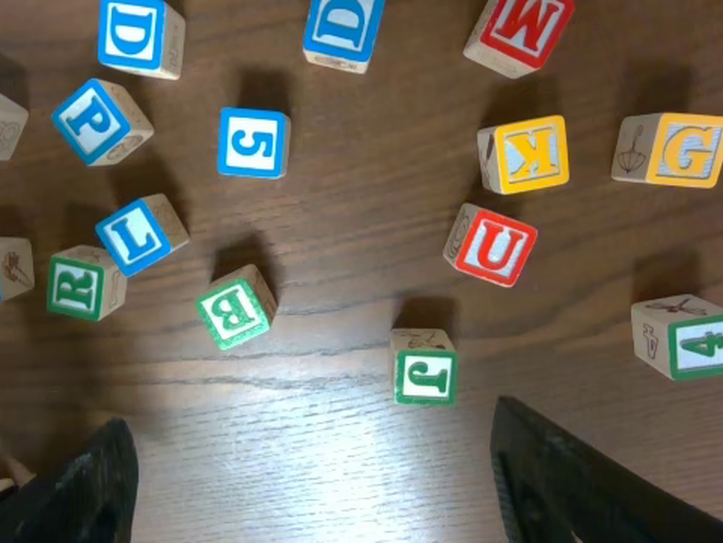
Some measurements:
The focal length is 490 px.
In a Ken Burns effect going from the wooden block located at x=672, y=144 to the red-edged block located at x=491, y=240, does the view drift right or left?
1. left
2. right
1
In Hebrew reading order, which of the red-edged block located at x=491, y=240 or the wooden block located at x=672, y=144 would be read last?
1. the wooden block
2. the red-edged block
2
